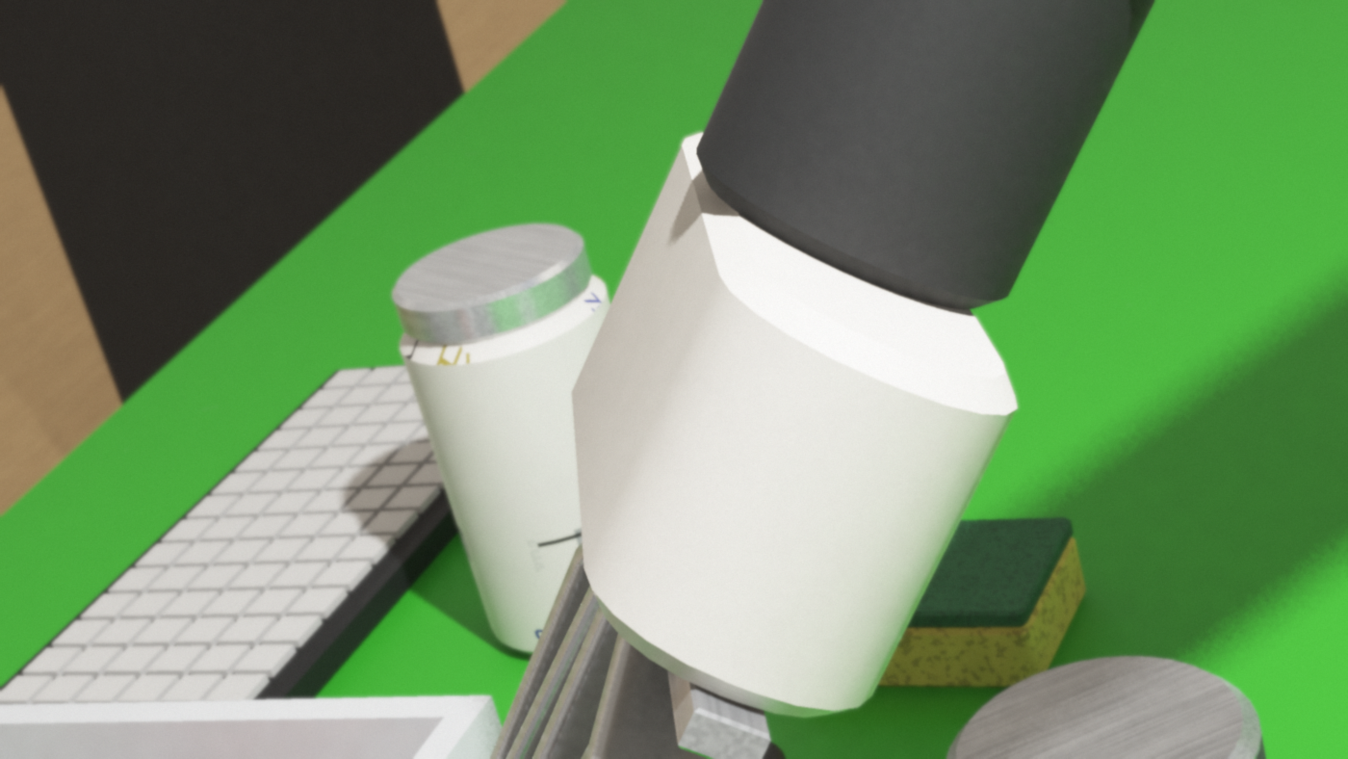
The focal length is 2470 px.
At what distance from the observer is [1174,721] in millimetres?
657

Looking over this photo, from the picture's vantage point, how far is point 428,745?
2.181ft

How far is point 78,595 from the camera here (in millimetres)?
998

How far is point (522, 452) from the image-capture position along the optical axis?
2.653ft

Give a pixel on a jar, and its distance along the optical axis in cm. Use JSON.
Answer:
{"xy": [505, 404], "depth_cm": 80.2}

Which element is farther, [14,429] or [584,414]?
[14,429]

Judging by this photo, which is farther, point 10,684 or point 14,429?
point 14,429

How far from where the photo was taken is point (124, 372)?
2.44 metres

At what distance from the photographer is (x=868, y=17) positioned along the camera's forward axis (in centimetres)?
32.4

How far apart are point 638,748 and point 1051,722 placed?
0.35 metres

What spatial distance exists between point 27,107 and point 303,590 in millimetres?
1528

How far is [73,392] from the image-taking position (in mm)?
3514

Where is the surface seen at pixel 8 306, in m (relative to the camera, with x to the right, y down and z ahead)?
(-1.069, -0.117, 3.964)

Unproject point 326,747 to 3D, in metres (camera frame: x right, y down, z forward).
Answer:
(-0.098, 0.104, 0.698)

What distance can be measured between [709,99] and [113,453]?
427mm

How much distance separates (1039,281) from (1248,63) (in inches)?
9.87

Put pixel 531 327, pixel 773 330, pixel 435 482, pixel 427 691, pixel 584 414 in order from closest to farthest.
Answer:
pixel 773 330 → pixel 584 414 → pixel 531 327 → pixel 427 691 → pixel 435 482

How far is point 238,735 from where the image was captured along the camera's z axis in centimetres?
70.9
